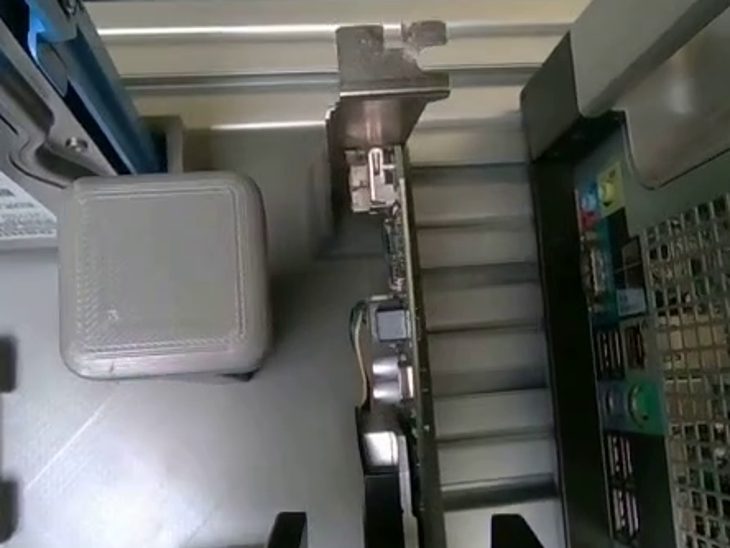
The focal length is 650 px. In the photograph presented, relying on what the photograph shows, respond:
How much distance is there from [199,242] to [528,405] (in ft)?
0.587

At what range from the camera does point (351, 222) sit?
0.772ft

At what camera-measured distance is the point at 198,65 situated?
0.249 m

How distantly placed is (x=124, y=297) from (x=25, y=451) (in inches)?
6.01

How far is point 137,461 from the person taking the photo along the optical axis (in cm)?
21.0

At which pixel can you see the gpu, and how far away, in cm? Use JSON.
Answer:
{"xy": [395, 364], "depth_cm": 15.3}

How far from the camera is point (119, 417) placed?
0.211 m

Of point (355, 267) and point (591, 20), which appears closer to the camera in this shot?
point (591, 20)

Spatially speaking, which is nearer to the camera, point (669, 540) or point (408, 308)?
point (408, 308)

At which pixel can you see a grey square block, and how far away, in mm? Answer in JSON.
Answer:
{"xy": [163, 274], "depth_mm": 86}

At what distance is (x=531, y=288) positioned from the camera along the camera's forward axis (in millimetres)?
245

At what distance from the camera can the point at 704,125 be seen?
0.538 feet

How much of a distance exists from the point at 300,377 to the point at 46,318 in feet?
0.286

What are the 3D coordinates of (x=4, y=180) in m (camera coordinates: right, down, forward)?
(-0.083, -0.022, 0.147)

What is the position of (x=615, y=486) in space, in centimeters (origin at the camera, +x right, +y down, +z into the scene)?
(8.3, 7.0, 21.2)

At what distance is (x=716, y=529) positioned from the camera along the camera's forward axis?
166mm

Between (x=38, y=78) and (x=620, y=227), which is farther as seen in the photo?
(x=620, y=227)

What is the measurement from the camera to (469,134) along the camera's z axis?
25.3 cm

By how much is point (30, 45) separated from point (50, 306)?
13.1 centimetres
